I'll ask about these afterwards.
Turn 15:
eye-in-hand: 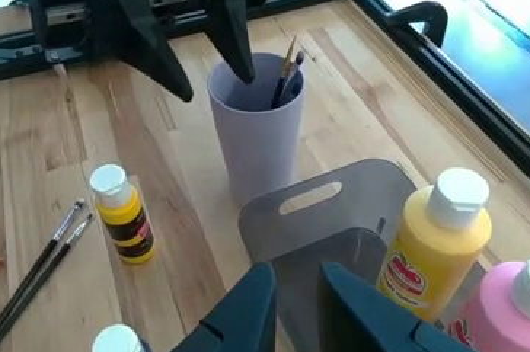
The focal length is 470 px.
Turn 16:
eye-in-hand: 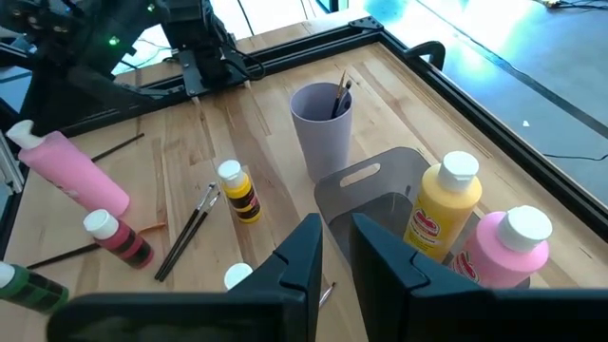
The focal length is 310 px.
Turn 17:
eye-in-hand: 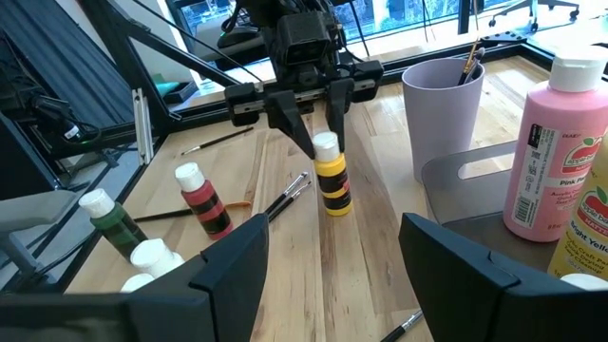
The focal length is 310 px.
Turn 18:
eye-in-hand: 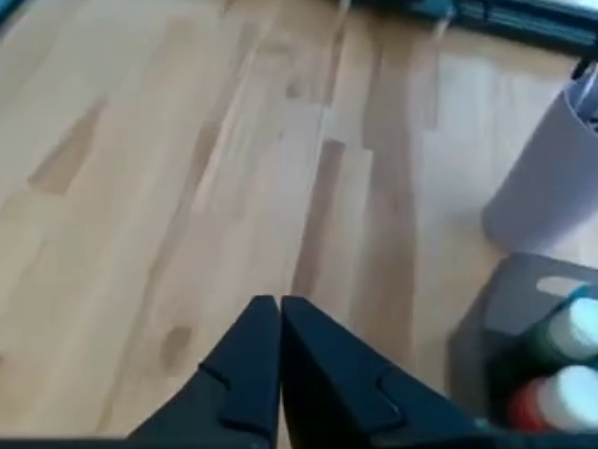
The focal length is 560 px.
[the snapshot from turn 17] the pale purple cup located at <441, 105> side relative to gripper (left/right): right
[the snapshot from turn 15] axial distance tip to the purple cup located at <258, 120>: 9.7 inches
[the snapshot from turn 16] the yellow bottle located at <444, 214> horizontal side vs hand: right
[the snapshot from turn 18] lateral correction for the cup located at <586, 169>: right
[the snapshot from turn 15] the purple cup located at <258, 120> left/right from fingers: 0.4 inches left
